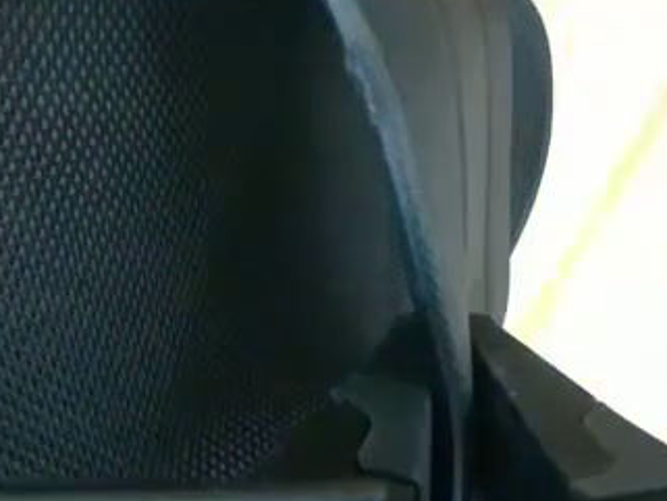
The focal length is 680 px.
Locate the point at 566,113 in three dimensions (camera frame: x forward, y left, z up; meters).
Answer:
(0.229, -0.082, 0.048)

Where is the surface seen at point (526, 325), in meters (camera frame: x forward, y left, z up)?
(0.265, -0.077, -0.030)

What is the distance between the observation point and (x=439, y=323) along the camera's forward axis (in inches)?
3.09

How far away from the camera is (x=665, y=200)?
0.259 m

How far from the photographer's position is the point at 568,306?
0.266 meters

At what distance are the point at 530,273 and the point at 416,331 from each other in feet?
0.570

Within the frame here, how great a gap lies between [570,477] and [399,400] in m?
0.022

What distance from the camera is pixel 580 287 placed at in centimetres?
26.5

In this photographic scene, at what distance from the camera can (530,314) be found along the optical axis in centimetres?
26.5

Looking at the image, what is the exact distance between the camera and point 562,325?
0.270m

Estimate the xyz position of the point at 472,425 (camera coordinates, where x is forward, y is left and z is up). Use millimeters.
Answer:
(81, -17, -21)

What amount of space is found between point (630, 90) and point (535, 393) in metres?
0.194

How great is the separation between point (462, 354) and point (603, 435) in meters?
0.021

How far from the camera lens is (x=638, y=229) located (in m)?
0.261

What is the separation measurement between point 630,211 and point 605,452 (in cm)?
21.7

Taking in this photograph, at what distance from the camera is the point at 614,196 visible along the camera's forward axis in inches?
9.87

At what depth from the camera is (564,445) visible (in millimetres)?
63
